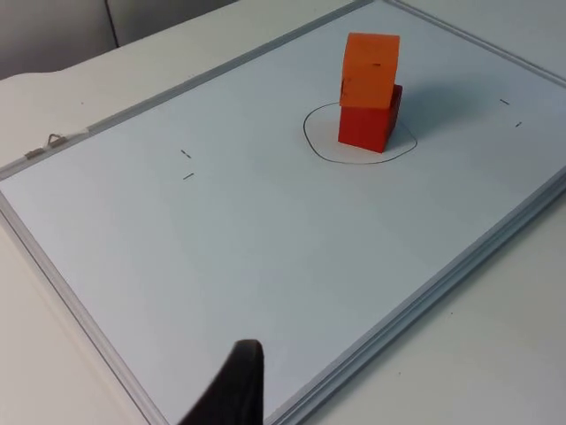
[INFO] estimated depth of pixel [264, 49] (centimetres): 71.0
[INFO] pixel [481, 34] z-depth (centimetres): 73.3
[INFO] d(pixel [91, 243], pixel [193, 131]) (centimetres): 17.3
